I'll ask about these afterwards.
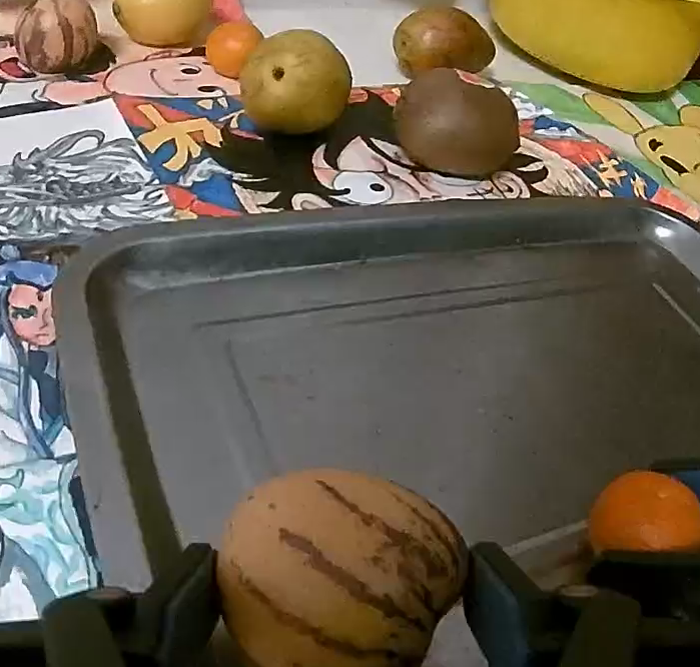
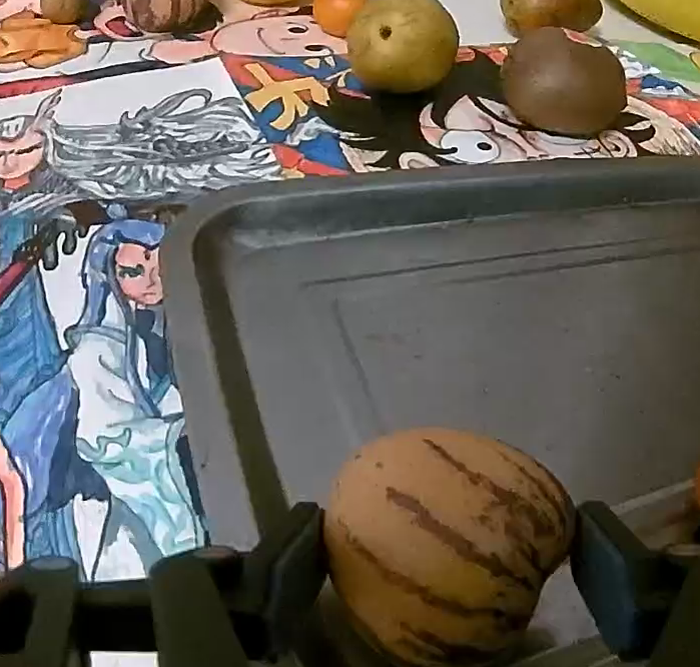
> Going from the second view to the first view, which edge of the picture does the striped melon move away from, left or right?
Right.
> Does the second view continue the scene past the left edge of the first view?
Yes.
